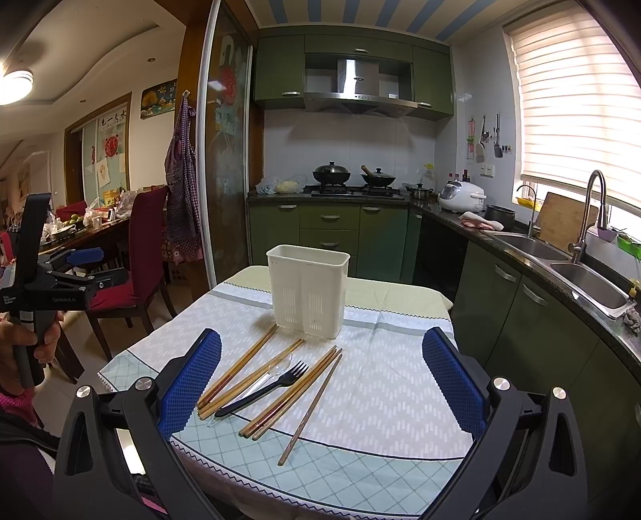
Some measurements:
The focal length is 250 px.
If I'm looking through this camera, how far away is point 199,251? Roughly is fine. Reply in plain English. Answer: That's 5 ft.
Find the distance between point 250,246 and the camera. Roughly is fine. Reply in plain English. Answer: Point 250,246 sits about 7 ft away.
At what distance from the camera does point 357,91 appear? Roughly is fine. Reply in plain English. Answer: About 6 ft.
Which is the closer of the two, point 201,347 or point 148,127? Reply in plain English. Answer: Point 201,347 is closest.
